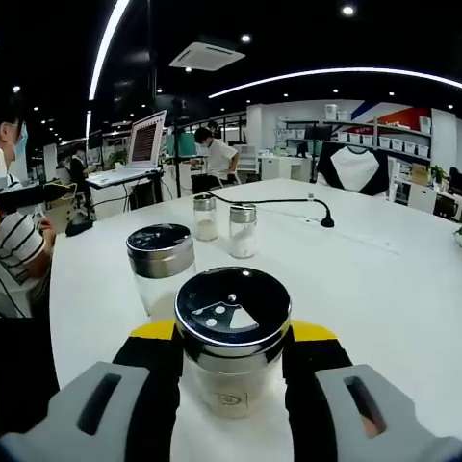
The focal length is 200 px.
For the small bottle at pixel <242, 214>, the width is 0.041 m.
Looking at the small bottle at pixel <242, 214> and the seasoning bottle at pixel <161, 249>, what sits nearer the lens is the seasoning bottle.
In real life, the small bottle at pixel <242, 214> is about 0.090 m long.
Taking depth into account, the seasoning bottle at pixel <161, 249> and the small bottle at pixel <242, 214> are 0.204 m apart.
